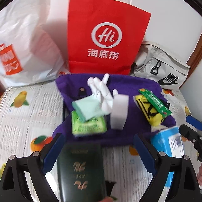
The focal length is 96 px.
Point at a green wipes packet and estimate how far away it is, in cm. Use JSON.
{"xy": [88, 125], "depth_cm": 20.1}
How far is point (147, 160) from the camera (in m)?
0.070
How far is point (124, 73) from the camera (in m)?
0.334
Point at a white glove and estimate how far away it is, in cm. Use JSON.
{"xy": [102, 94], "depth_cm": 24.7}
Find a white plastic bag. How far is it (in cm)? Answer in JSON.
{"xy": [26, 51], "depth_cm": 14.3}
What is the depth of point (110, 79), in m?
0.303
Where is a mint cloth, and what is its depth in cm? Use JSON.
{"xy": [86, 109], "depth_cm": 21.1}
